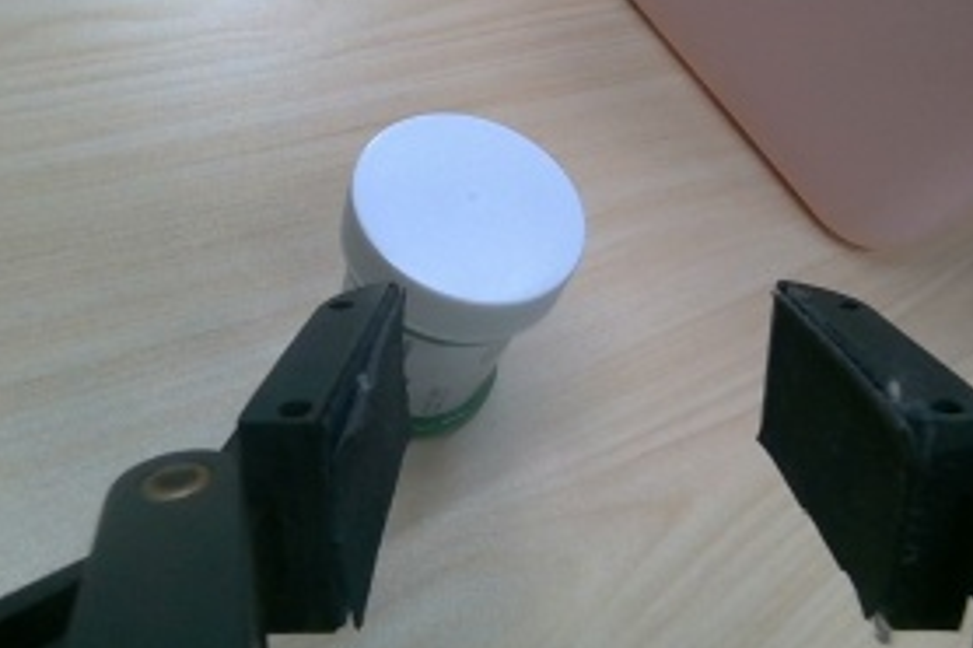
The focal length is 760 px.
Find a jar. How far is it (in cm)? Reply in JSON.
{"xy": [463, 267], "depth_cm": 11.6}
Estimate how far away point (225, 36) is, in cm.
19.7
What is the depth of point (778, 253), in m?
0.224
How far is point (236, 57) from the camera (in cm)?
19.5
